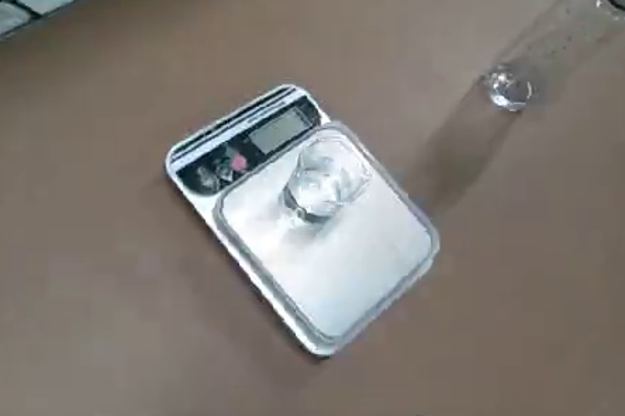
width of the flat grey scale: 205 millimetres
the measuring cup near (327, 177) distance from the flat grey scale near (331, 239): 52 millimetres
